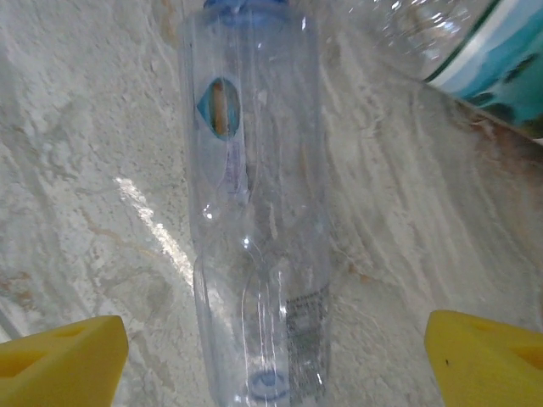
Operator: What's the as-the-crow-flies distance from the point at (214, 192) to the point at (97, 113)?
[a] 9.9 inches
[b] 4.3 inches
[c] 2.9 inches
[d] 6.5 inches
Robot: [c]
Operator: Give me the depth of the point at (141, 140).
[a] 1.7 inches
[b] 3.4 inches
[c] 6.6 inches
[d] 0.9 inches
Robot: [c]
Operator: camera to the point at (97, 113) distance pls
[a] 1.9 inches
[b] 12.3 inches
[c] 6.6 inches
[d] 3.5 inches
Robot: [c]
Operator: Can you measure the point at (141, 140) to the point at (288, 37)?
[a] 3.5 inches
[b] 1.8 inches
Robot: [a]
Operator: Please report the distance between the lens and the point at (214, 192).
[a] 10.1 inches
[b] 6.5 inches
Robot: [b]
